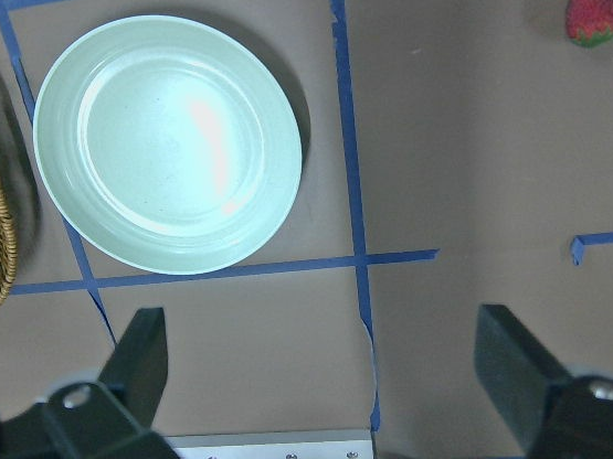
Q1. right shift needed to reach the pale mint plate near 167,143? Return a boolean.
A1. False

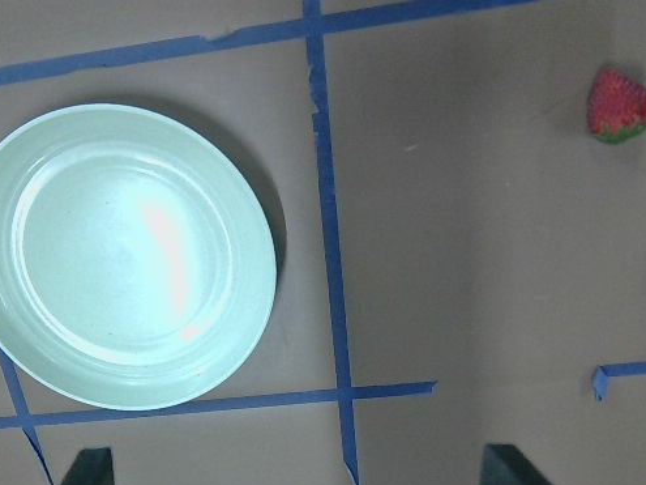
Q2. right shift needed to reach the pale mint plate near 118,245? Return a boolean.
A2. False

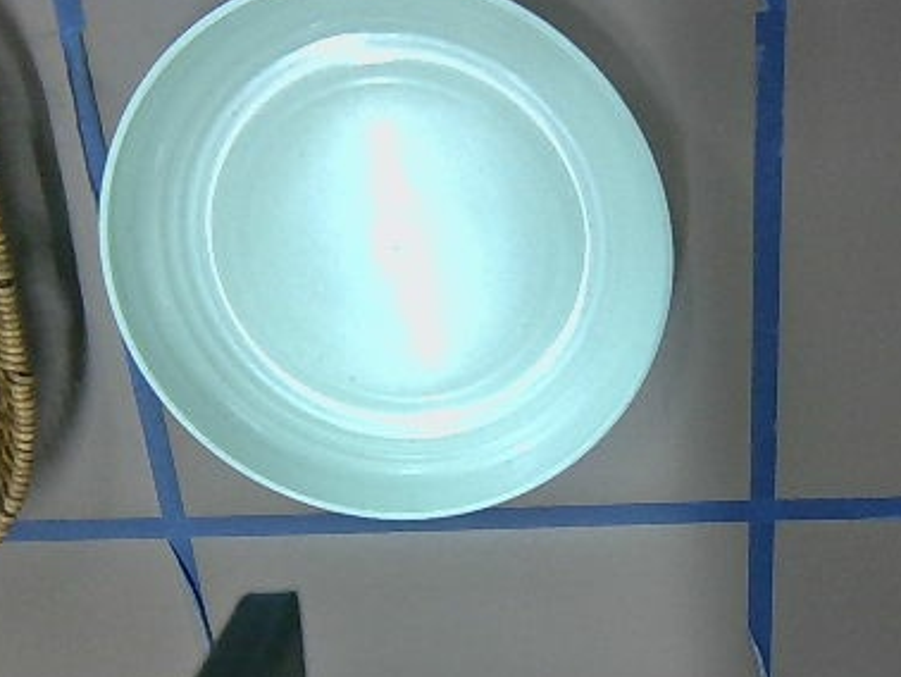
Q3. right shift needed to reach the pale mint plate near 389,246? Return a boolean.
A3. False

